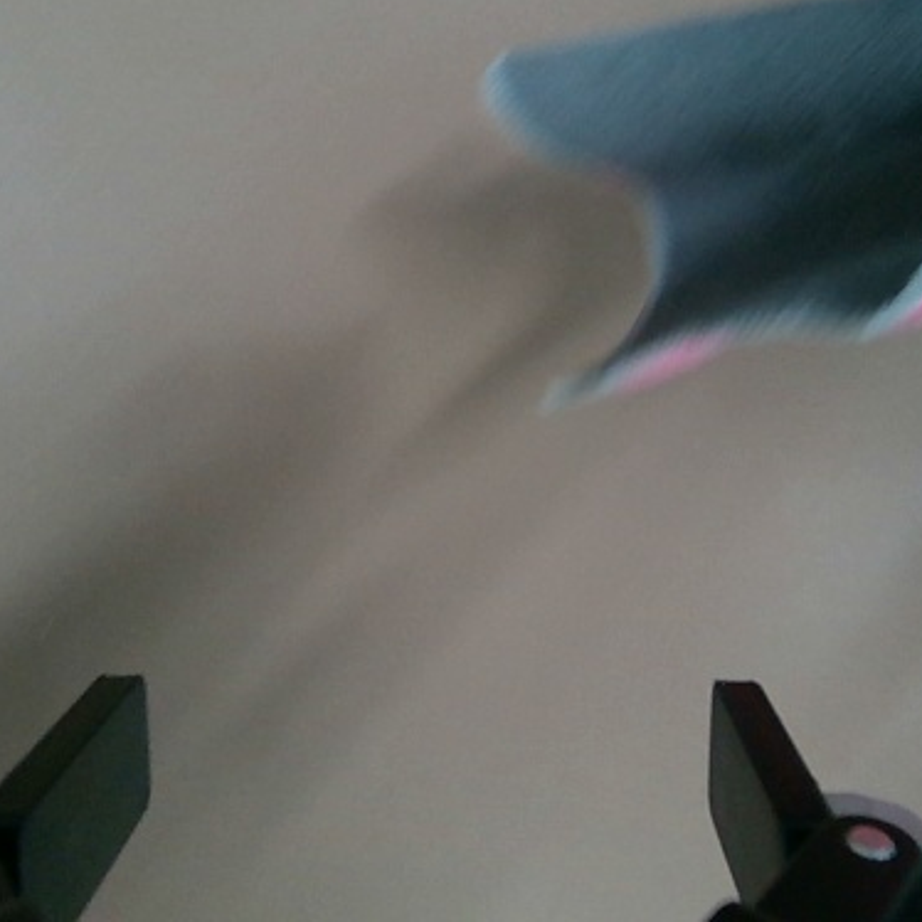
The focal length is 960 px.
To bring the tool in line with the towel at (883, 159), nudge it right.
Along the gripper's pointing direction, the towel at (883, 159) lies ahead of the fingertips by 9.9 cm.
The vertical component of the towel at (883, 159)'s offset from the gripper axis, in the wrist image, is 10.2 cm up.
